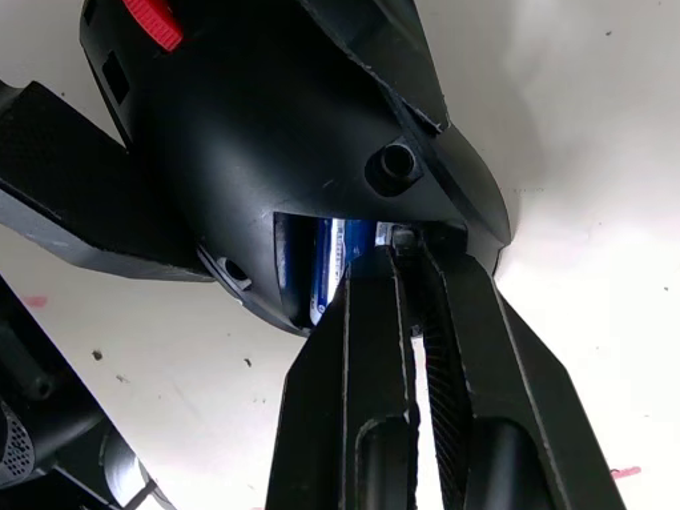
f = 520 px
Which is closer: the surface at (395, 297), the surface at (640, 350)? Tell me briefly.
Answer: Should be the surface at (395, 297).
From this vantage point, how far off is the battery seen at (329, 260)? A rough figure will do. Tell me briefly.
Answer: It's about 0.10 metres away.
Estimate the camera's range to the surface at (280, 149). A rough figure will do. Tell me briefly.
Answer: That's 0.08 metres.
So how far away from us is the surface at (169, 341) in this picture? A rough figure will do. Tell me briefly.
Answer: The camera is 0.15 metres from the surface at (169, 341).
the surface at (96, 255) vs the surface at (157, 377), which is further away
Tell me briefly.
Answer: Farther: the surface at (157, 377)
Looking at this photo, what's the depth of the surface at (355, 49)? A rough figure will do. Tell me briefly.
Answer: 0.07 metres from the camera.
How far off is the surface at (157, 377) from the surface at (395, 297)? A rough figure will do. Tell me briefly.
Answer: It comes to 0.10 metres.
